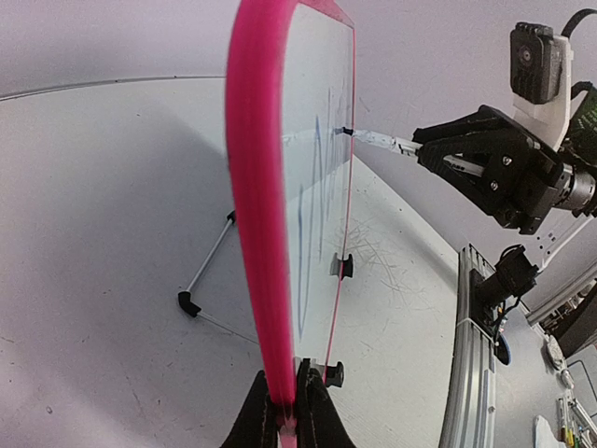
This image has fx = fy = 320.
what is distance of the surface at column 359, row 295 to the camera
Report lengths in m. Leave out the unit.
0.41
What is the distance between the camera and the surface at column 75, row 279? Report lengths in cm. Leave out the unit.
22
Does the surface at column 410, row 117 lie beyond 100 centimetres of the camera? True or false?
False.
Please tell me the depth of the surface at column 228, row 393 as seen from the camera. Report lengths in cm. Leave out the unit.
23
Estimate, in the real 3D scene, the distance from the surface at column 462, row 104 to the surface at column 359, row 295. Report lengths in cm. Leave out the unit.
53
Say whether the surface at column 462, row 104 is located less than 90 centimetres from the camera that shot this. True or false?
True.
